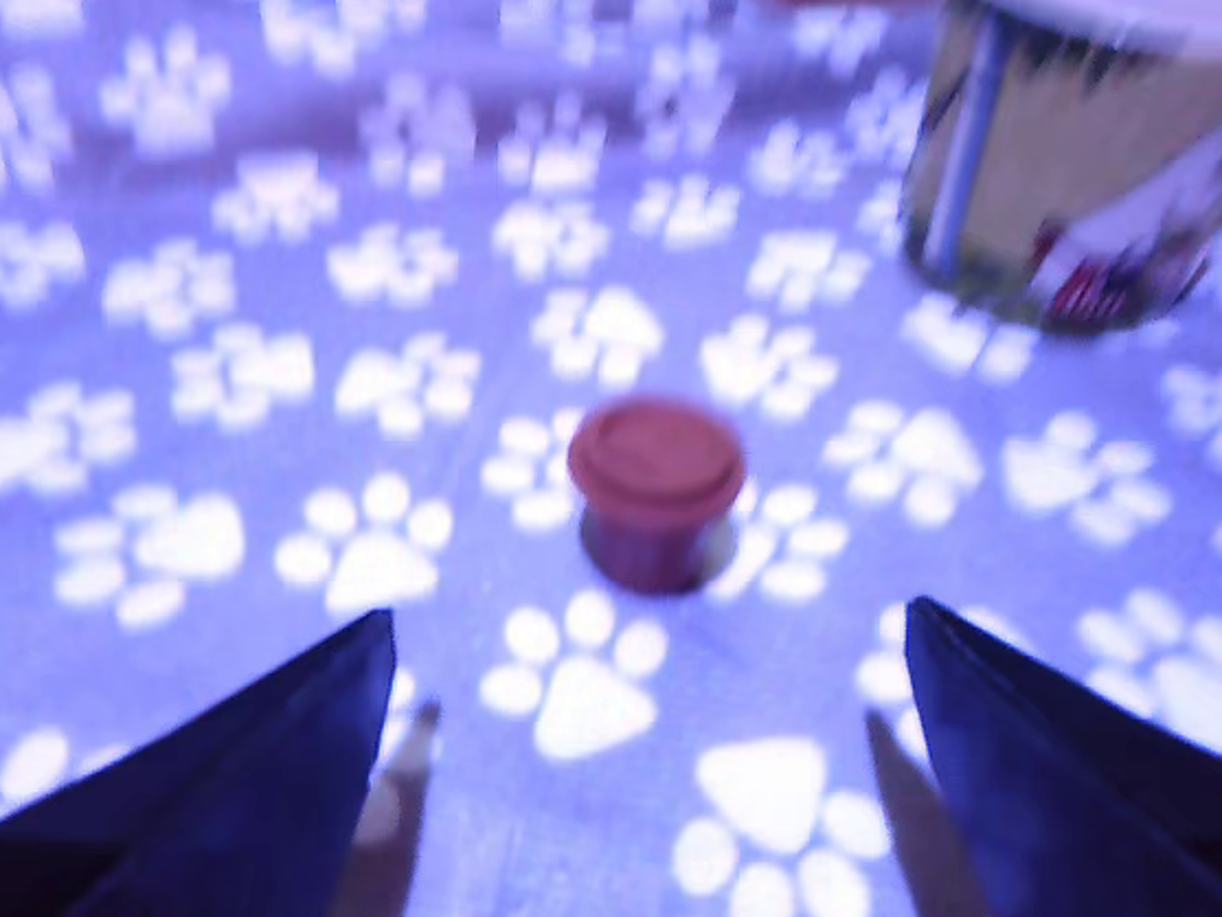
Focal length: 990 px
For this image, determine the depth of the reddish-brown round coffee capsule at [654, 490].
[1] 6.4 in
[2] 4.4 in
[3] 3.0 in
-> [1]
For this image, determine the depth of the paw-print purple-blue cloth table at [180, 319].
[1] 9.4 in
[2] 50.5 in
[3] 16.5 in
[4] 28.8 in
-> [1]
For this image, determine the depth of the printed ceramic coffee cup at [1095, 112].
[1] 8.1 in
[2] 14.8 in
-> [1]
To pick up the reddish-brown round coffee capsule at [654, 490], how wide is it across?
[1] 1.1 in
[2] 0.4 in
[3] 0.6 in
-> [1]
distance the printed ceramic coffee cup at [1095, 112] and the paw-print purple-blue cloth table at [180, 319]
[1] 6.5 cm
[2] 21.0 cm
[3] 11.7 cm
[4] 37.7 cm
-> [2]
